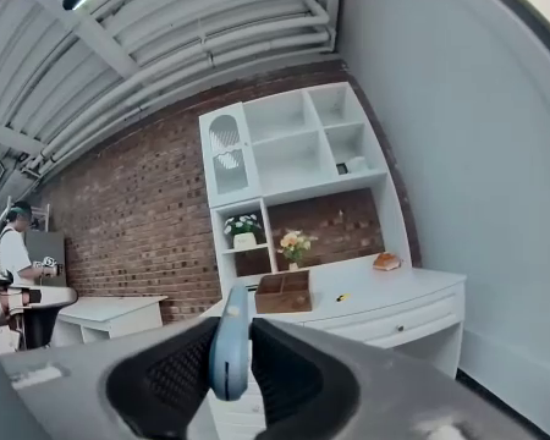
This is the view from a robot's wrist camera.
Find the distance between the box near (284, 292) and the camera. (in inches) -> Close to 24 inches.
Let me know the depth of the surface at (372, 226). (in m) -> Close to 1.23 meters.
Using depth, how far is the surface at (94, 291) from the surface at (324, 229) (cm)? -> I'd say 222 centimeters.
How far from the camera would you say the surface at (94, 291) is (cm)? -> Maybe 124 centimeters.
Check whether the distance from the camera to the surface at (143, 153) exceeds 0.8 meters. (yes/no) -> yes
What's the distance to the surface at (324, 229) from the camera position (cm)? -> Maybe 124 centimeters.
